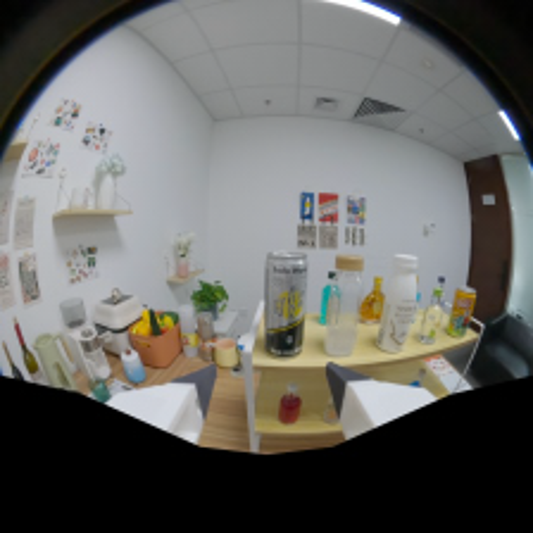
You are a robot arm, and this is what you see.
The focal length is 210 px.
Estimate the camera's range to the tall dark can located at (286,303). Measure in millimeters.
Roughly 251mm.
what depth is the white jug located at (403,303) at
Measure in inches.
9.6in from the camera.
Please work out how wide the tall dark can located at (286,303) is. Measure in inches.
I'd say 1.9in.
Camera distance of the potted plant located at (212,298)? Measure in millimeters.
That's 1432mm.
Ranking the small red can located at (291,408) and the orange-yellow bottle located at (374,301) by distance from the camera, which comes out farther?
The orange-yellow bottle, it's more distant.
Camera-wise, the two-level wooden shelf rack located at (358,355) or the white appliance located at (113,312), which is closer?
Looks like the two-level wooden shelf rack.
